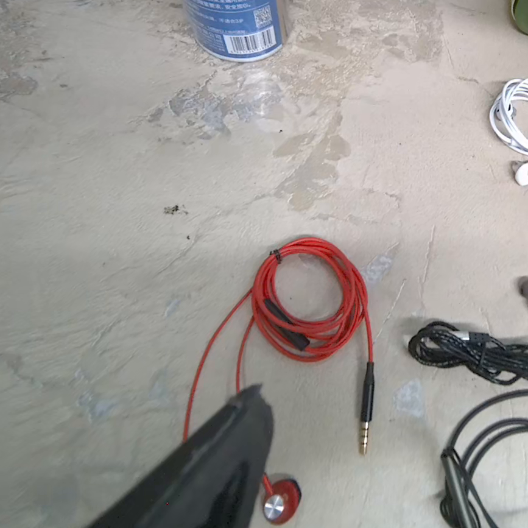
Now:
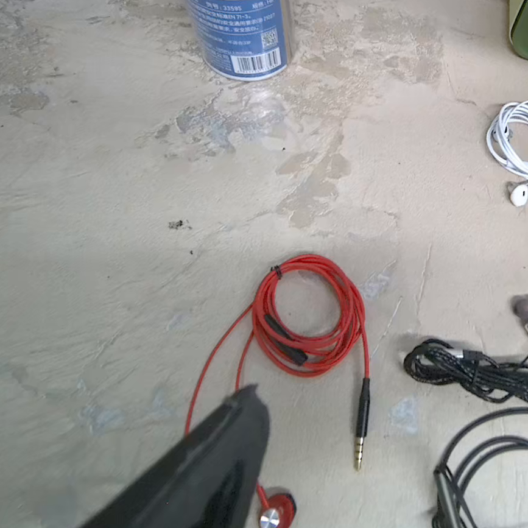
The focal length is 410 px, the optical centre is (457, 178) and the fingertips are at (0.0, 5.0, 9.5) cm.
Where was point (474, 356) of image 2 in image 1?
[480, 338]
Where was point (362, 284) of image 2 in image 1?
[365, 267]
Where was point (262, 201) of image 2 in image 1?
[260, 185]
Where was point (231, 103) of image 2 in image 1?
[226, 85]
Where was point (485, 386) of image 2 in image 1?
[492, 368]
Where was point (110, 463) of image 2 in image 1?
[110, 451]
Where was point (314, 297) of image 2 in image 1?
[315, 281]
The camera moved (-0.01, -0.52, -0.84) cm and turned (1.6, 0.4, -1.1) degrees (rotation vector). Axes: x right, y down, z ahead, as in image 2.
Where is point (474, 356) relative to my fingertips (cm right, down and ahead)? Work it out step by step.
In image 1: (480, 338)
Lens distortion: small
With the camera's turn undone = (480, 338) rotated by (-1.6, -0.4, 1.1) degrees = (474, 352)
Disparity in y = 352 - 356 = -4 px, too small to triangulate
Depth by eye ≈ 23.4 cm
Right of the camera ≈ 1.0 cm
Down from the camera ≈ 9.5 cm
Offset = (right, down, depth) - fingertips = (1.0, 9.5, 23.4) - (0.0, 5.0, 9.5) = (1.0, 4.5, 13.9) cm
Between the fingers? no
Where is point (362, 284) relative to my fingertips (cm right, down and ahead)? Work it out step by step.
In image 1: (365, 267)
Lens distortion: small
With the camera's turn undone = (365, 267) rotated by (-1.6, -0.4, 1.1) degrees = (360, 277)
Disparity in y = 277 - 284 = -7 px, too small to triangulate
Depth by eye ≈ 25.1 cm
Right of the camera ≈ -5.8 cm
Down from the camera ≈ 6.1 cm
Offset = (right, down, depth) - fingertips = (-5.8, 6.1, 25.1) - (0.0, 5.0, 9.5) = (-5.8, 1.1, 15.6) cm
Between the fingers? no
